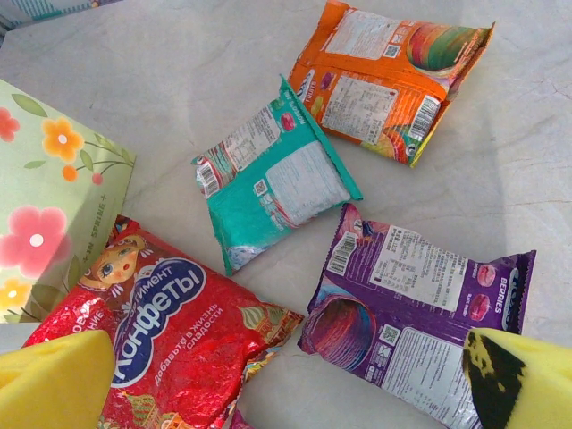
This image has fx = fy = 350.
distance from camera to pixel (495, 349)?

80 mm

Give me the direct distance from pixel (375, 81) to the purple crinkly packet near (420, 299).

187 mm

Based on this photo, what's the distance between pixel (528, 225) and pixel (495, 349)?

230 mm

